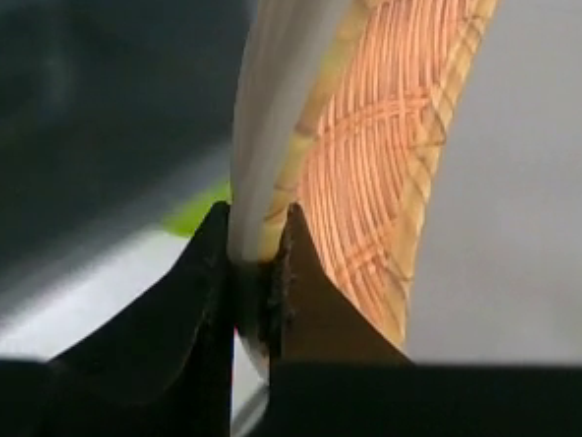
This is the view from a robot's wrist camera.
- depth from camera for the surface at (276, 89)
- 0.10 m
- How far off is the surface at (284, 221) from whoever took this picture?
- 0.12 m
- what depth is the surface at (482, 270) at
- 0.82 m
- Find the depth of the surface at (124, 34).
- 0.43 m
- So how far away from us is the surface at (40, 109) in this picture?
- 0.44 m
